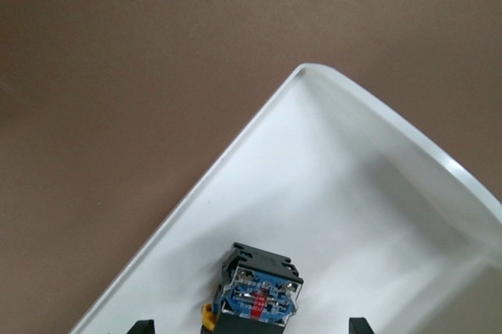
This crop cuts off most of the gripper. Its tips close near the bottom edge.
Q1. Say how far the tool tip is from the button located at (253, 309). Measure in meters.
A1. My estimate: 0.015 meters.

